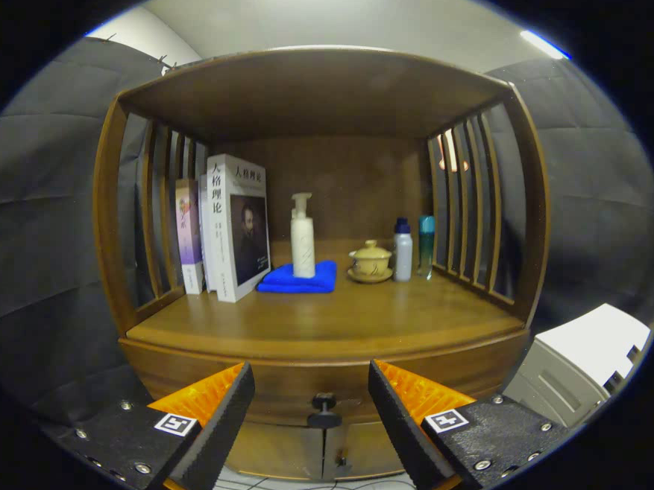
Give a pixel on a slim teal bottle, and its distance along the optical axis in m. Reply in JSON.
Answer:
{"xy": [426, 245], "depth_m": 0.482}

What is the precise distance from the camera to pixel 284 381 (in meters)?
0.212

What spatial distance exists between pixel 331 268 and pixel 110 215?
0.418 m

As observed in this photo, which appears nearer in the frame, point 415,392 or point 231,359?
point 415,392

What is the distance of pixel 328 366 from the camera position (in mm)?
212

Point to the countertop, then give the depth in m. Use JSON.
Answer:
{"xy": [330, 316], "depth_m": 0.322}

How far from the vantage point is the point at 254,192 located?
43.6 centimetres

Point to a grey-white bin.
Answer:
(573,371)

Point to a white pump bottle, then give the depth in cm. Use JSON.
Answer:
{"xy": [303, 237], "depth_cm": 45.5}

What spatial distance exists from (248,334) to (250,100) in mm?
394

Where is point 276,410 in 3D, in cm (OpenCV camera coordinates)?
(-5.4, 22.0, 21.6)

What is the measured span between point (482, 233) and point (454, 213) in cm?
10.3

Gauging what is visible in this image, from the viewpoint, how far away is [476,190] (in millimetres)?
356

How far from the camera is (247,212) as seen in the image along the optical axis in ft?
1.353

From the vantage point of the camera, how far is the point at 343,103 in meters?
0.349

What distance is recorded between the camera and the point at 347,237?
1.876ft

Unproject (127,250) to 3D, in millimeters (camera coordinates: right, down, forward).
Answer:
(-726, 7, 679)

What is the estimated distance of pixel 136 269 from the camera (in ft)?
2.320

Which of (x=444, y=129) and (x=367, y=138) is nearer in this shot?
(x=444, y=129)

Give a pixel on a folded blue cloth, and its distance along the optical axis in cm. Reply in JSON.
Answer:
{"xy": [295, 284], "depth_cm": 42.1}

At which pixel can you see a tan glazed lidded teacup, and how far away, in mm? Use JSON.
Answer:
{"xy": [370, 261], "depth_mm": 445}

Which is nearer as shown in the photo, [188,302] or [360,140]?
[188,302]

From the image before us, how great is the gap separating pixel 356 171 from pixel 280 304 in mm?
384
